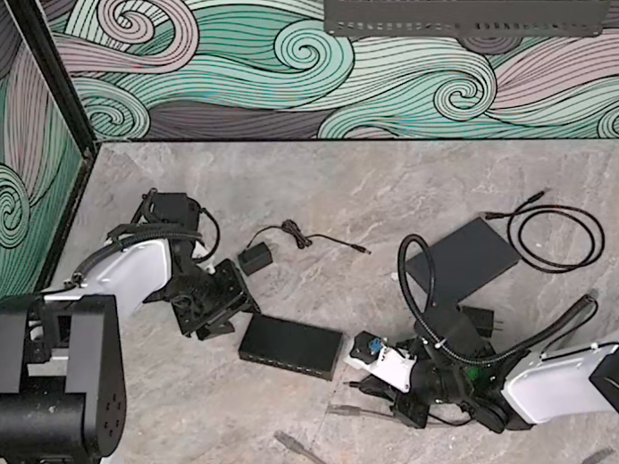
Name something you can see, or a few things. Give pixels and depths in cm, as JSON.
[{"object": "coiled black cable", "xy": [517, 218], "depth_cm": 113.2}]
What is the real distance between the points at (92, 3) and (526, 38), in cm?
73.1
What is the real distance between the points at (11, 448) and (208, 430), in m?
0.420
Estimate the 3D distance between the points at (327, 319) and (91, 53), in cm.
63.2
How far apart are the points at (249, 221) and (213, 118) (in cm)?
25.2
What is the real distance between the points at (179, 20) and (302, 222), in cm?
40.1
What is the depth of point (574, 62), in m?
1.165
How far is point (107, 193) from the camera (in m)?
1.167
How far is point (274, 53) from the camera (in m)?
1.149
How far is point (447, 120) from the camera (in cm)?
126.5
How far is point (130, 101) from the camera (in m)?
1.227
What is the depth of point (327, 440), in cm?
87.9
